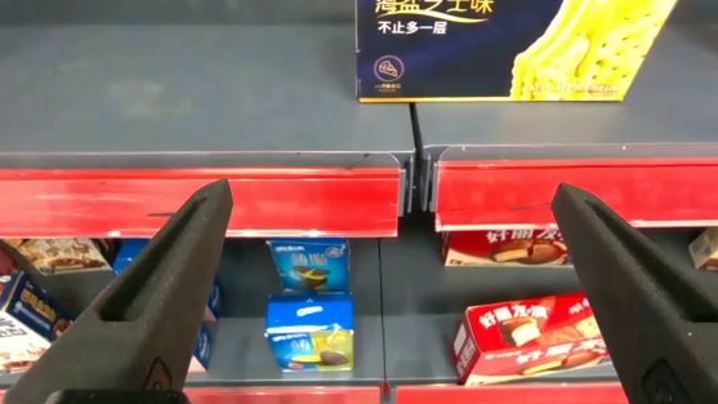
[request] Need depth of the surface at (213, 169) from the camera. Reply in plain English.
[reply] The camera sees the surface at (213, 169) at a depth of 0.223 m.
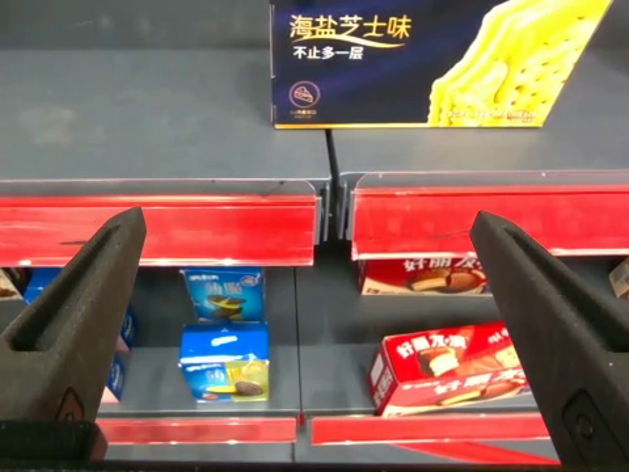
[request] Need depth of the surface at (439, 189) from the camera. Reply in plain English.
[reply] The camera sees the surface at (439, 189) at a depth of 0.230 m.
